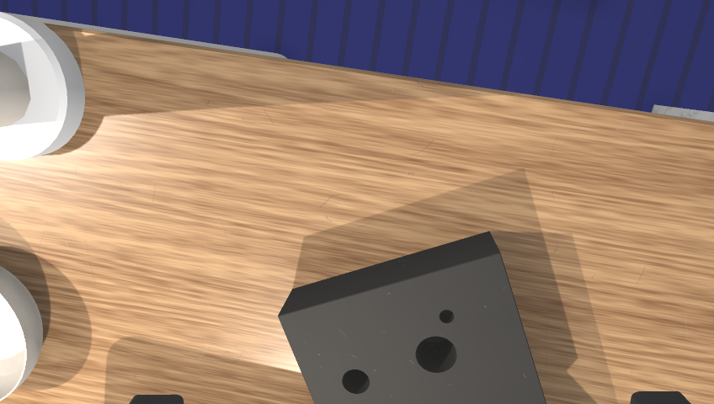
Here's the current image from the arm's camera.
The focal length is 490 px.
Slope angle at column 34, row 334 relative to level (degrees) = 81
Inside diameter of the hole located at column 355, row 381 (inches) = 0.7
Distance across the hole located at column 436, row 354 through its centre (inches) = 1.0
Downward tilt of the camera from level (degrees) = 74
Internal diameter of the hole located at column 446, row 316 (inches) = 0.3
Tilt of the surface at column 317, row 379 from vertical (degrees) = 90
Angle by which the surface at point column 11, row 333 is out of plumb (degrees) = 90
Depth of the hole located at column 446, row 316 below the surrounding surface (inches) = 0.4
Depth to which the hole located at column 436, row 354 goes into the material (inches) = 1.4
